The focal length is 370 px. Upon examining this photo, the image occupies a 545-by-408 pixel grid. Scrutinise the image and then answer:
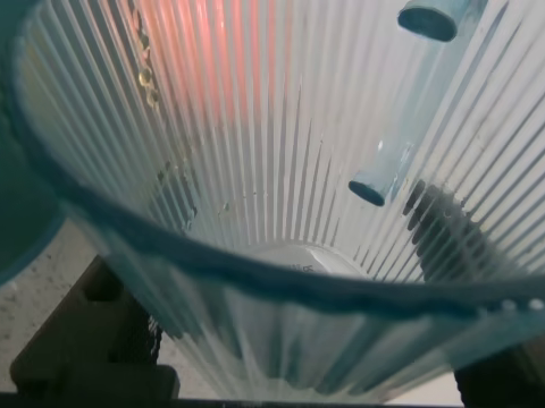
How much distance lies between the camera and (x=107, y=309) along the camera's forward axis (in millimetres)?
75

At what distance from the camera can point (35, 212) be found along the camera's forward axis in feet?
0.507

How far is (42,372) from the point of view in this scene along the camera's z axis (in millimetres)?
61

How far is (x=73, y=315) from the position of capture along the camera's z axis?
7.2 centimetres

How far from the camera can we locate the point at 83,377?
0.060 metres

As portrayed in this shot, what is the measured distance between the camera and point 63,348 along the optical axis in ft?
0.215

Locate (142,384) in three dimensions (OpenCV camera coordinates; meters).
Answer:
(-0.022, 0.030, 0.060)

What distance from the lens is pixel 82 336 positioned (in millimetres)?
68

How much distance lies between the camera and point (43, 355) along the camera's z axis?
0.064m

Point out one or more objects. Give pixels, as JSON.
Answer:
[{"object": "cup", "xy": [302, 204]}]

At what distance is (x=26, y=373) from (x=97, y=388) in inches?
0.51

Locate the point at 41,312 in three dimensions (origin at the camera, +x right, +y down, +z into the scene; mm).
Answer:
(-137, 64, 214)
